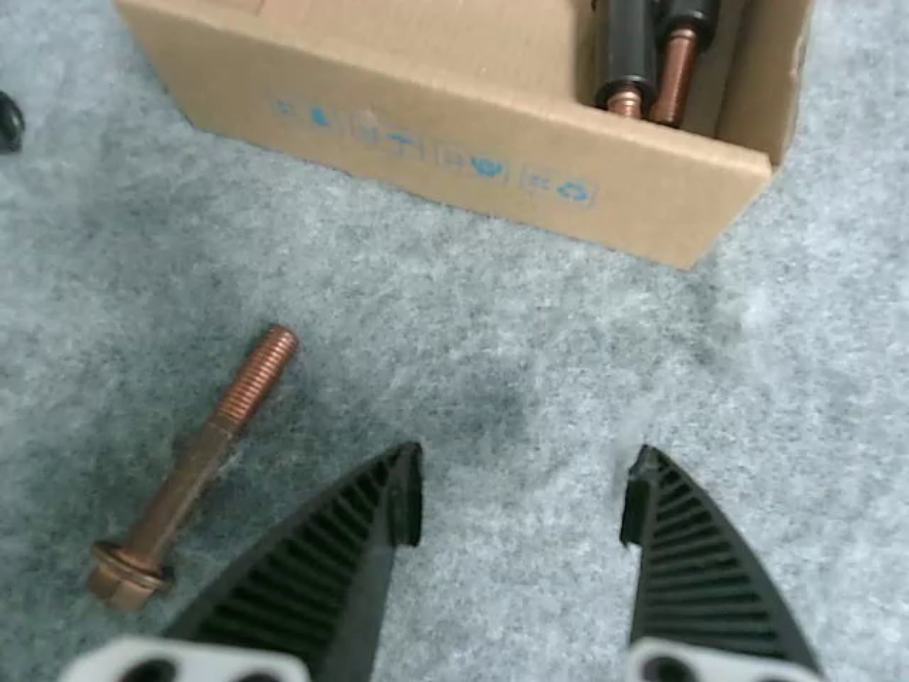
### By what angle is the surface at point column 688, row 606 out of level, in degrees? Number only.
57

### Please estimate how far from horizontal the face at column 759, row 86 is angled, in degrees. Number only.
86

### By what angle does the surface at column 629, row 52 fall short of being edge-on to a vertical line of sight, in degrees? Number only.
84

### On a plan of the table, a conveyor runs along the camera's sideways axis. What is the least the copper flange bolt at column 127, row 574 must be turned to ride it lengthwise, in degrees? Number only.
67

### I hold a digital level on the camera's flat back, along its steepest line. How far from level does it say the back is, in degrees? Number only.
17

